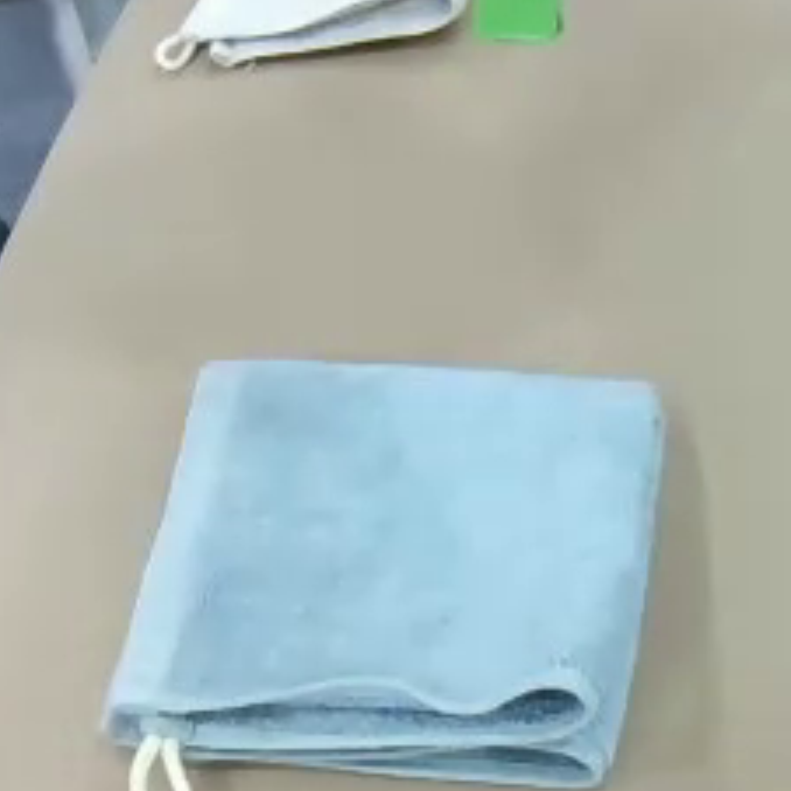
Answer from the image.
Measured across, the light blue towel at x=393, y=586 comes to 178 mm.
